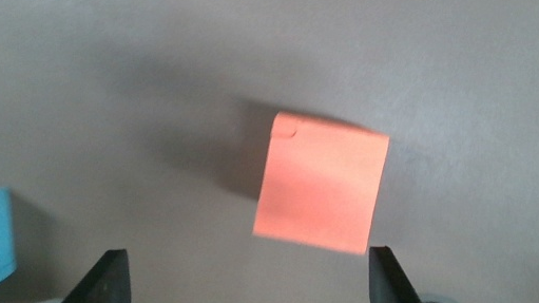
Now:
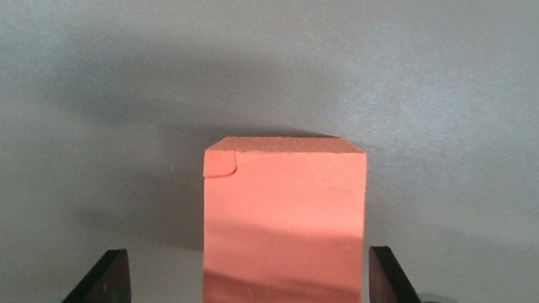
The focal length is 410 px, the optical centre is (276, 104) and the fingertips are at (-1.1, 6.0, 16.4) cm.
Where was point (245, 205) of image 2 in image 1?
[297, 161]
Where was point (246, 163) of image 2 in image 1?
[303, 129]
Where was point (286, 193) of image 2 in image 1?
[327, 157]
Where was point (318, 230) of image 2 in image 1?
[345, 188]
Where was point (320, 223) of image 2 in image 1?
[347, 183]
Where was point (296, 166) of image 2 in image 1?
[337, 138]
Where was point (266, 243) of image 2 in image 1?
[307, 190]
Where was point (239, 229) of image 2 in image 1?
[290, 177]
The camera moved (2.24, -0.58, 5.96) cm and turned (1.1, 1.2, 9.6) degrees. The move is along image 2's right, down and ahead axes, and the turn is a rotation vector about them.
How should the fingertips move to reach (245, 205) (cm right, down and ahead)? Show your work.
In image 1: (297, 161)
Lens distortion: small
With the camera's turn undone = (297, 161) rotated by (-1.1, -1.2, -9.6) degrees = (298, 165)
Shift in x = 298 - 245 = 53 px
Pixels from centre = 298 - 276 = 22 px
Depth = (focal length * move right - pixels from centre * move ahead) / shift = (410 * 2.24 - 22 * 5.96) / 53 = (918.4 - 131.12) / 53 = 787.28 / 53 = 14.9 cm
Right of the camera = (x - centre x) * depth / focal length = (245 - 276) * 14.9 / 410 = -1.1 cm
Down from the camera = (y - centre y) * depth / focal length = (205 - 104) * 14.9 / 410 = 3.7 cm
From the fingertips = (right, down, depth) - fingertips = (-1.1, 3.7, 14.9) - (-1.1, 6.0, 16.4) = (0.0, -2.3, -1.5) cm
Would the fingertips close on that exact spot? no
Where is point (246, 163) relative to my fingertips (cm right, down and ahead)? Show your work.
In image 1: (303, 129)
Lens distortion: small
With the camera's turn undone = (303, 129) rotated by (-1.1, -1.2, -9.6) degrees = (299, 133)
Shift in x = 299 - 246 = 53 px
Pixels from centre = 299 - 276 = 23 px
Depth = (focal length * move right - pixels from centre * move ahead) / shift = (410 * 2.24 - 23 * 5.96) / 53 = (918.4 - 137.08) / 53 = 781.32 / 53 = 14.7 cm
Right of the camera = (x - centre x) * depth / focal length = (246 - 276) * 14.7 / 410 = -1.1 cm
Down from the camera = (y - centre y) * depth / focal length = (163 - 104) * 14.7 / 410 = 2.1 cm
From the fingertips = (right, down, depth) - fingertips = (-1.1, 2.1, 14.7) - (-1.1, 6.0, 16.4) = (0.0, -3.9, -1.7) cm
Would the fingertips close on that exact spot? no
